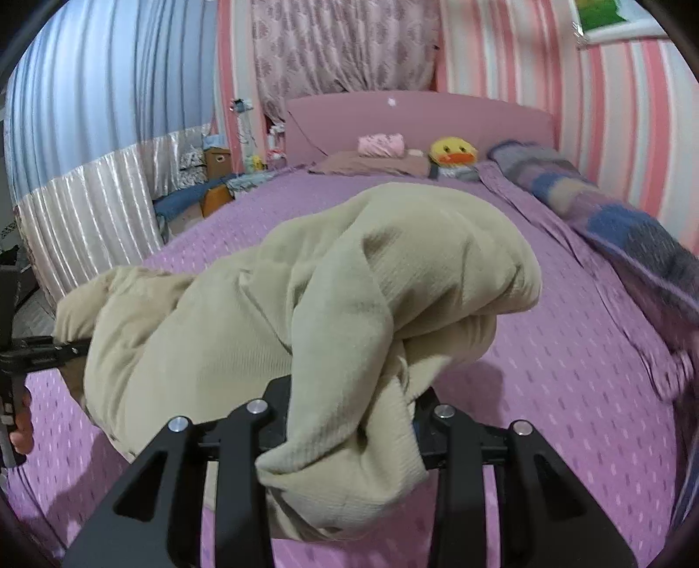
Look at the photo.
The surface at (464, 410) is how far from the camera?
0.302 meters or so.
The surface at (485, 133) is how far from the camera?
1.363 meters or so.
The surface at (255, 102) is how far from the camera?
1.644 meters or so.
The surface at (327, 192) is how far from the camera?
1.147 meters or so.
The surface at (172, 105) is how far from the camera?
1.345 meters or so.
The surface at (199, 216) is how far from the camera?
1.754 meters or so.
